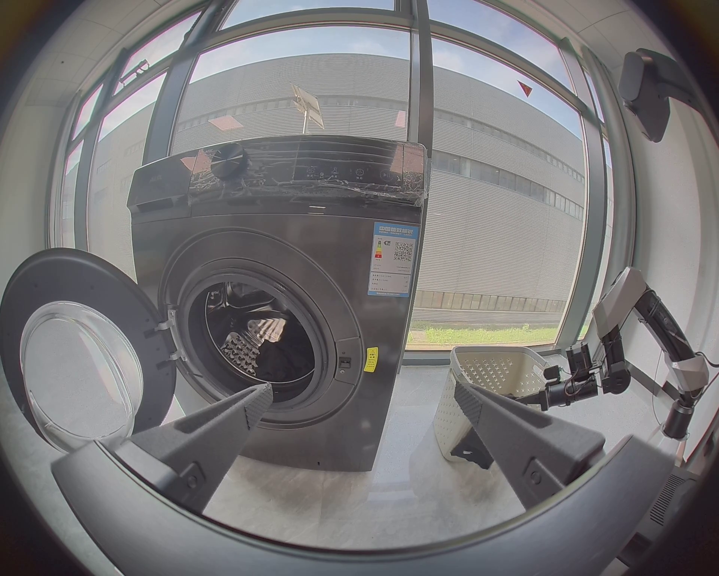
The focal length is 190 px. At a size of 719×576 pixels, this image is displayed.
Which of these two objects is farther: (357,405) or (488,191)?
(488,191)

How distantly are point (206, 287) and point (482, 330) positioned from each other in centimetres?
130.9

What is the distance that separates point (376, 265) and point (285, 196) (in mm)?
167

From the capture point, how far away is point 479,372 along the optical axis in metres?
0.64

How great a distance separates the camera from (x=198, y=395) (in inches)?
14.42

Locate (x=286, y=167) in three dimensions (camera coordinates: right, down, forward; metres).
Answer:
(-0.103, -0.171, 0.240)

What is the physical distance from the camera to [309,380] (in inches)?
16.41

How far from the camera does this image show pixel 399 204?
10.27 inches

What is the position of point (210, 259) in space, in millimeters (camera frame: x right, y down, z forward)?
(-257, -48, 286)

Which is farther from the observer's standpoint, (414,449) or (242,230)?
(414,449)

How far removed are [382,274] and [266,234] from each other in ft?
0.61

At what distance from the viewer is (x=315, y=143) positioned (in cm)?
23.8

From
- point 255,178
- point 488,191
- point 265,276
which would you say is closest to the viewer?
point 255,178

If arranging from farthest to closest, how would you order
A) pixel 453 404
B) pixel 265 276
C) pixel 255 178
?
pixel 453 404
pixel 265 276
pixel 255 178

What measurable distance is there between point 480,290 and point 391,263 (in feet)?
3.02

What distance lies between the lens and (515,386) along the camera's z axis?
2.008 ft

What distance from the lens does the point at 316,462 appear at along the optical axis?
17.41 inches

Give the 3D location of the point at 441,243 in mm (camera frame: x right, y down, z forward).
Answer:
(399, -215, 890)

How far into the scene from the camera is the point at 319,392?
36.4cm

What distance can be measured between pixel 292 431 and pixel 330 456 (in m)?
0.15

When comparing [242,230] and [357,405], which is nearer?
[242,230]

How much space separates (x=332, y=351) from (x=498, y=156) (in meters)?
1.16

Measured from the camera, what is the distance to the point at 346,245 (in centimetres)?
27.9
